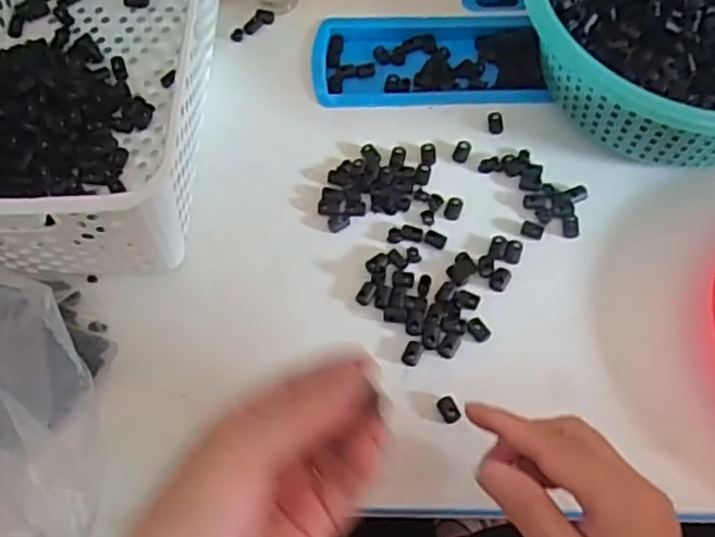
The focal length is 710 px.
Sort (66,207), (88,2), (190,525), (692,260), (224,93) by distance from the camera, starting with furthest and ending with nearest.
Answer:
(88,2) → (224,93) → (692,260) → (66,207) → (190,525)

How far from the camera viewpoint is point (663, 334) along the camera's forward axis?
1.458ft

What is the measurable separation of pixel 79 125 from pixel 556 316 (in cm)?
37.1

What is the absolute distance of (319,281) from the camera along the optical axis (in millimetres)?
476

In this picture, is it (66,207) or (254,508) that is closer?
(254,508)

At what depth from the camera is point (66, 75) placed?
55.6cm

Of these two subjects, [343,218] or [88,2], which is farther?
[88,2]

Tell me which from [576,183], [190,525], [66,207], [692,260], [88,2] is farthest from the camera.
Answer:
[88,2]

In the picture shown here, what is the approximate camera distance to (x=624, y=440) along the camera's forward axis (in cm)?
43.0

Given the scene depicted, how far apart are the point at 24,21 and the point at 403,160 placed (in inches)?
14.28

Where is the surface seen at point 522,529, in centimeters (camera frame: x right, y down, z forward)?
(7.2, 11.4, 31.5)

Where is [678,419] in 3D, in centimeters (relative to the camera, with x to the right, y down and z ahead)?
(18.9, 8.9, 42.9)

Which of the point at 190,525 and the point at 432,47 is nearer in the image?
the point at 190,525

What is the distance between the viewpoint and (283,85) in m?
0.567

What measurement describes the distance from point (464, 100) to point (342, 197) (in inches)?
5.24

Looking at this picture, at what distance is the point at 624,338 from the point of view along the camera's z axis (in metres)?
0.449

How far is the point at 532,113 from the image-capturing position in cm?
54.4

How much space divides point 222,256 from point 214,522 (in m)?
0.243

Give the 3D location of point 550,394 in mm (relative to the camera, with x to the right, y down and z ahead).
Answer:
(116, 77, 439)

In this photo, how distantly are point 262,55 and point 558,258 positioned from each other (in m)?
0.291

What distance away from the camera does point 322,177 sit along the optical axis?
518mm

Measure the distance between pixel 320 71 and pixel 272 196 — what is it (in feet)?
0.423

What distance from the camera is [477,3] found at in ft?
2.015
